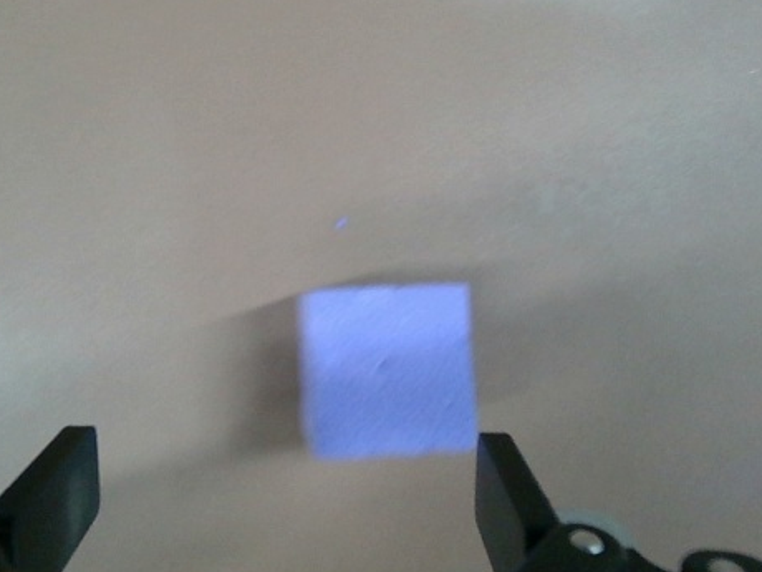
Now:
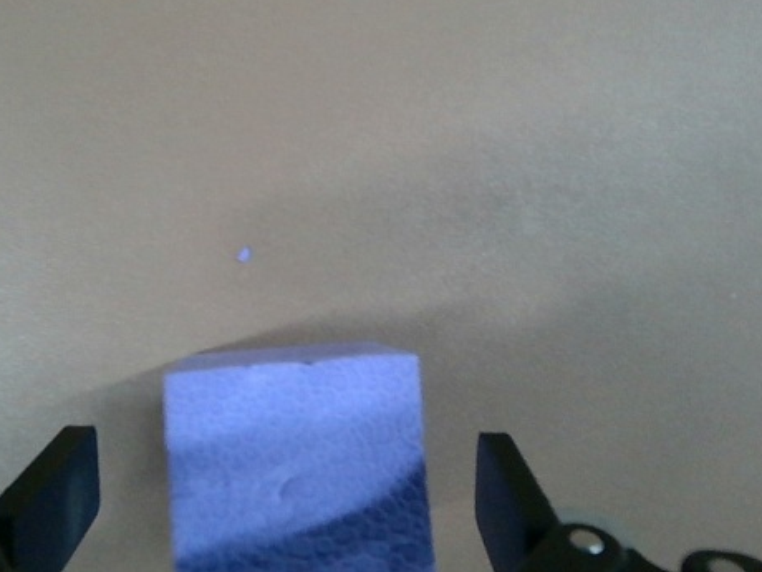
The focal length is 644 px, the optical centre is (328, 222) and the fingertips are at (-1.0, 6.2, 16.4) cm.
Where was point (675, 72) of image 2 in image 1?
[662, 94]
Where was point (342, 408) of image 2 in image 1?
[404, 347]
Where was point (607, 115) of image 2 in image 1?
[607, 126]
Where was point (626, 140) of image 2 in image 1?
[622, 145]
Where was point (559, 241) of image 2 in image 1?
[568, 219]
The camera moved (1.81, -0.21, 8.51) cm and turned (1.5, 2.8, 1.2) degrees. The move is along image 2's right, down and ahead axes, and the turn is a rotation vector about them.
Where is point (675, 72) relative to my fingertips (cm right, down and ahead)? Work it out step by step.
Match in image 1: (662, 94)
Lens distortion: small
Without the rotation = (662, 94) rotated by (-1.5, -2.8, -1.2) degrees = (619, 108)
Shift in x = 619 − 675 = -56 px
Pixels from centre = 619 − 328 = 291 px
Depth = (focal length × move right − pixels from centre × move ahead) / shift = (644 × 1.81 − 291 × 8.51) / (-56) = (1165.64 − 2476.41) / (-56) = -1310.77 / (-56) = 23.4 cm
Right of the camera = (x − centre x) × depth / focal length = (675 − 328) × 23.4 / 644 = 12.6 cm
Down from the camera = (y − centre y) × depth / focal length = (72 − 222) × 23.4 / 644 = -5.5 cm
From the fingertips = (right, down, depth) − fingertips = (12.6, -5.5, 23.4) − (-1.0, 6.2, 16.4) = (13.6, -11.7, 7.0) cm
Between the fingers? no
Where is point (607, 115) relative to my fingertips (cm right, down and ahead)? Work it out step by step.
Match in image 1: (607, 126)
Lens distortion: small
Without the rotation = (607, 126) rotated by (-1.5, -2.8, -1.2) degrees = (568, 140)
Shift in x = 568 − 607 = -39 px
Pixels from centre = 568 − 328 = 240 px
Depth = (focal length × move right − pixels from centre × move ahead) / shift = (644 × 1.81 − 240 × 8.51) / (-39) = (1165.64 − 2042.4) / (-39) = -876.76 / (-39) = 22.5 cm
Right of the camera = (x − centre x) × depth / focal length = (607 − 328) × 22.5 / 644 = 9.7 cm
Down from the camera = (y − centre y) × depth / focal length = (115 − 222) × 22.5 / 644 = -3.7 cm
From the fingertips = (right, down, depth) − fingertips = (9.7, -3.7, 22.5) − (-1.0, 6.2, 16.4) = (10.7, -9.9, 6.1) cm
Between the fingers? no
